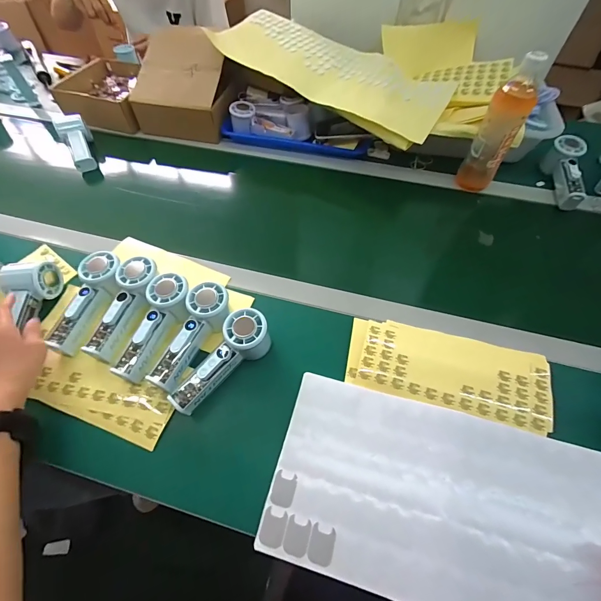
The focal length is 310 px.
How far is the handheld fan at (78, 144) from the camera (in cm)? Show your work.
Edges: (62, 114), (93, 171)
Actual size: about 14.1 cm
Size in the image = sqrt((93 - 62)^2 + (171 - 114)^2) = 65 px
Distance from the camera = focal length * actual size / size in the image = 310 * 14.1 / 65 = 67.2 cm
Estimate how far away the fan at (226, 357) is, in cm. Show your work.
Edges: (173, 407), (264, 316)
Actual size: about 17.3 cm
Size in the image = sqrt((264 - 173)^2 + (407 - 316)^2) = 129 px
Distance from the camera = focal length * actual size / size in the image = 310 * 17.3 / 129 = 41.6 cm
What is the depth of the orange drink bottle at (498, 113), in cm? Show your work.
Edges: (542, 52), (463, 189)
Actual size: about 27.2 cm
Size in the image = sqrt((542 - 463)^2 + (189 - 52)^2) = 158 px
Distance from the camera = focal length * actual size / size in the image = 310 * 27.2 / 158 = 53.4 cm
